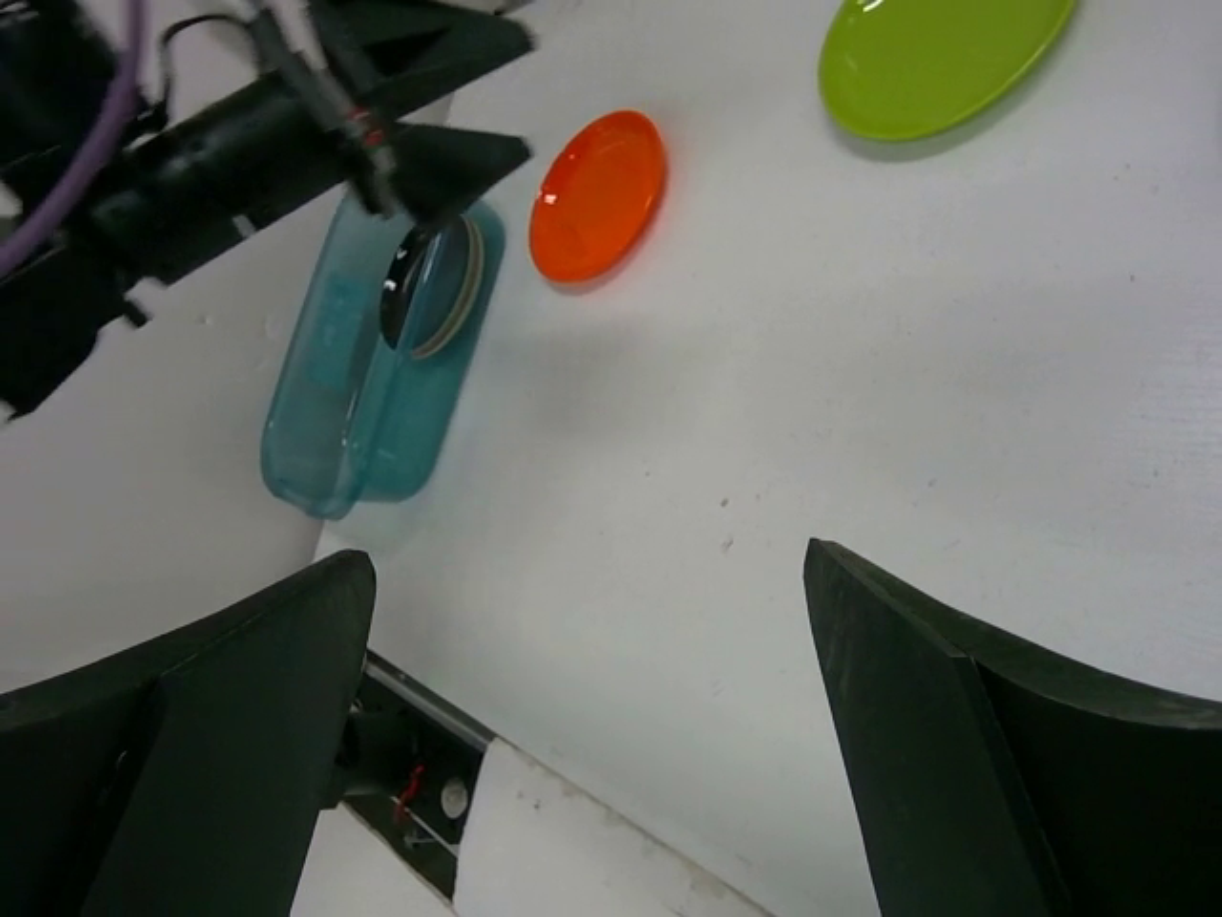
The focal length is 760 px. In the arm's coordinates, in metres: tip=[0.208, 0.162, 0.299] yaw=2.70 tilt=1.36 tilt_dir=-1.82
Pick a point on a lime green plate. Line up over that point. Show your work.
Lime green plate: at (909, 67)
Spot straight below the gripper: (1023, 685)
Gap right in the picture ≈ 0.018 m, ignoring height (the point only appears left of the landing spot because of the viewpoint)
Gap up in the picture ≈ 0.353 m
Picture right, in the arm's axes = (cos(yaw), sin(yaw)) = (cos(2.70), sin(2.70)) = (-0.904, 0.427)
Picture up, in the arm's axes = (-sin(yaw), cos(yaw)) = (-0.427, -0.904)
Move = gap right * picture right + gap up * picture up = 0.018 * (-0.904, 0.427) + 0.353 * (-0.427, -0.904) = (-0.167, -0.311) m
New position = tip + move = (0.208, 0.162) + (-0.167, -0.311) = (0.041, -0.149) m
Distance to move = sqrt((-0.167)^2 + (-0.311)^2) = 0.353 m
Lined up before moving (within 0.02 m)? 0.353 >= 0.02, so no
